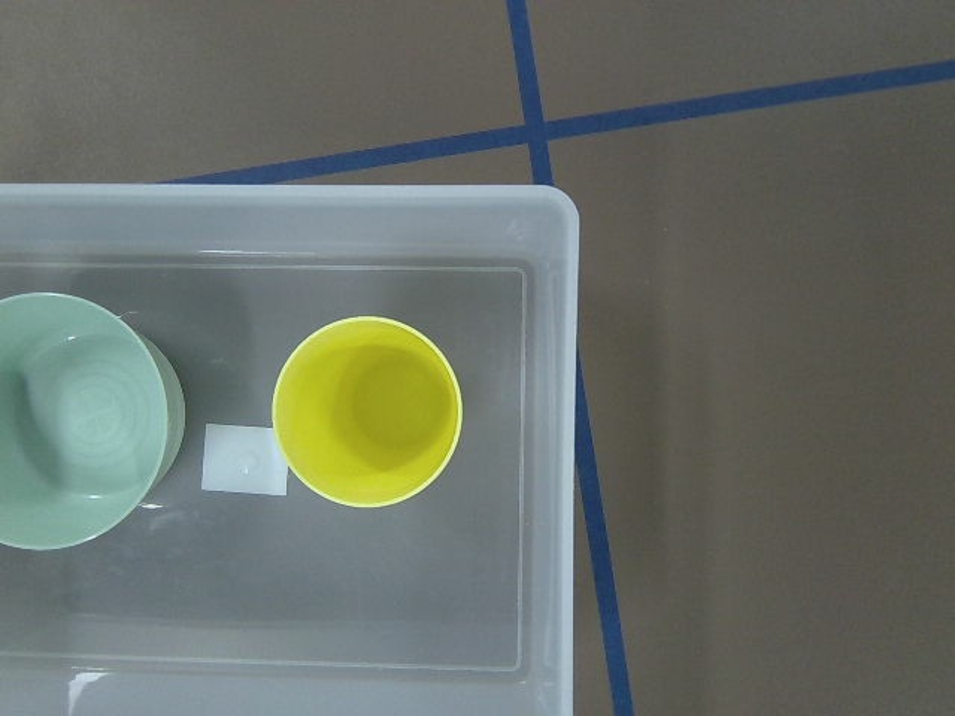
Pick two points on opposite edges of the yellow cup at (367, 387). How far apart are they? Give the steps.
Actual size ≈ 7.8 cm
Edge pixels: (367, 316), (367, 507)
Size in pixels = 507 - 316 = 191 px
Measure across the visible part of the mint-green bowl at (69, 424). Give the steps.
Actual size ≈ 11.1 cm
Edge pixels: (92, 303), (92, 539)
Size in pixels = 539 - 303 = 236 px
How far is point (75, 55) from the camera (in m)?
0.37
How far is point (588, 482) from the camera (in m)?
0.36
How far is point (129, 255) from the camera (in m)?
0.37
